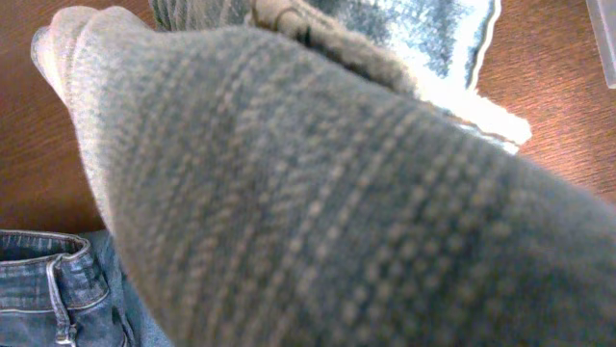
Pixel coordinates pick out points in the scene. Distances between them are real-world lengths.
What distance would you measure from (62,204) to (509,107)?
37.3 cm

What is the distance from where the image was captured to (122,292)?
239 mm

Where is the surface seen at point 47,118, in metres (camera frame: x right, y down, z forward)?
(-0.241, -0.052, 0.284)

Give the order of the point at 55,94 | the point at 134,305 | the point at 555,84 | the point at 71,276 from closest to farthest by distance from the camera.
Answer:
1. the point at 555,84
2. the point at 71,276
3. the point at 134,305
4. the point at 55,94

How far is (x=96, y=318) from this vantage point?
220 mm

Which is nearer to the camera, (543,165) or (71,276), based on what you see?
(543,165)

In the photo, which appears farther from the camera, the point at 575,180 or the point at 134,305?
the point at 134,305

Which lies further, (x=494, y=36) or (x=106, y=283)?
(x=106, y=283)

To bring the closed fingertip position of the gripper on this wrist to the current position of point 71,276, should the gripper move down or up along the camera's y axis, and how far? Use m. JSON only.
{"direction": "down", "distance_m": 0.037}

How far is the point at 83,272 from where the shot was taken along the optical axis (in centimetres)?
21.7

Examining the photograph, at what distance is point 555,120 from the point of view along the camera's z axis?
0.577 ft

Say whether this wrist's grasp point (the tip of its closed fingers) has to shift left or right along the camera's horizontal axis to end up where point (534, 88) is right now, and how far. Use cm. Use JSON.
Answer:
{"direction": "right", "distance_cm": 13.0}

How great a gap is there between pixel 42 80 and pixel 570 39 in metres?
0.401

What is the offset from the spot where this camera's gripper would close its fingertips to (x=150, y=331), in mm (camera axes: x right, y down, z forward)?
(-126, 91, 152)

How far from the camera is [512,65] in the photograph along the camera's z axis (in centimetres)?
17.9

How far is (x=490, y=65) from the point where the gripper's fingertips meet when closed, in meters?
0.169

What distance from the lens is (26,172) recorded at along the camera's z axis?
300 millimetres

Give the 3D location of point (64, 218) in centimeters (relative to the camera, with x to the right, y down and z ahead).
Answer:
(-23.2, 4.1, 29.2)

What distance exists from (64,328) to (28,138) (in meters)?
0.187

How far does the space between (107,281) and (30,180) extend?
15.7 centimetres

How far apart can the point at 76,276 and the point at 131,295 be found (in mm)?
42

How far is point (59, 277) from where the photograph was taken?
21.8 centimetres

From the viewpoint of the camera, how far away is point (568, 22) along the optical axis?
17.0 centimetres

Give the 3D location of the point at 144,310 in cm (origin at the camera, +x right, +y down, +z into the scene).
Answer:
(-13.1, 10.8, 24.7)

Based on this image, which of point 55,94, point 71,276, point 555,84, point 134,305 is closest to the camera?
point 555,84

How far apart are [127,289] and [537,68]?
1.038 ft

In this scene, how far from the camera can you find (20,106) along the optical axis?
0.959 ft
